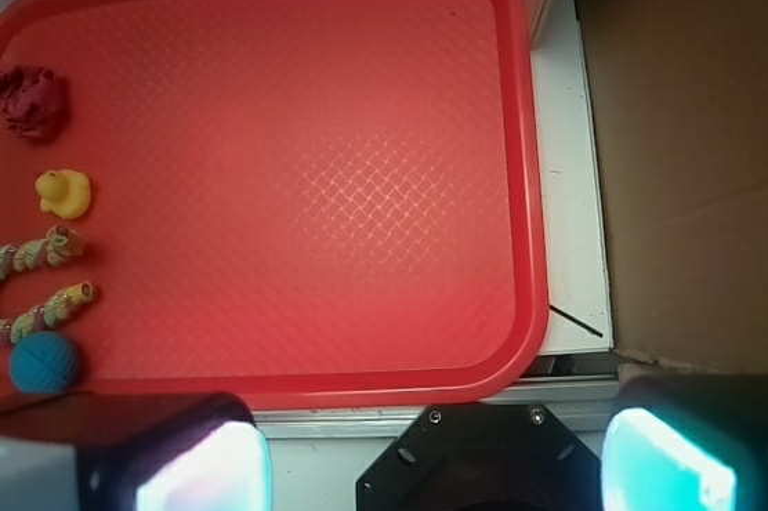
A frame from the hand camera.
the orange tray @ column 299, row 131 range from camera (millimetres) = 306
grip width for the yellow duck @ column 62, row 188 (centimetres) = 3.0
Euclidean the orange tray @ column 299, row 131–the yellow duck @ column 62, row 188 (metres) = 0.158
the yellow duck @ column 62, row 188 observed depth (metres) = 0.281
